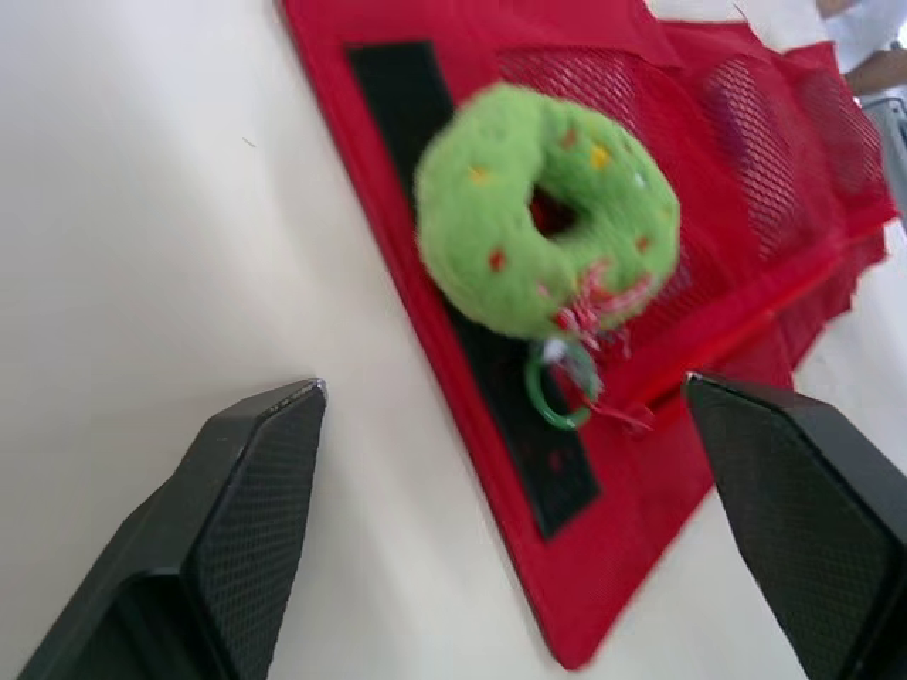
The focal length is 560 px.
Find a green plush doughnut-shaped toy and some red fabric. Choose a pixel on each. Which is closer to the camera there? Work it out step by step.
Green plush doughnut-shaped toy: pixel (571, 284), depth ≈ 11.1 cm
Red fabric: pixel (751, 128), depth ≈ 22.2 cm
Compare the depths: 11.1 < 22.2
Closer to the camera: green plush doughnut-shaped toy
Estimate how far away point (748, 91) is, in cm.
22.7
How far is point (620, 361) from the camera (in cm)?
14.4
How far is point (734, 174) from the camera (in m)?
0.212
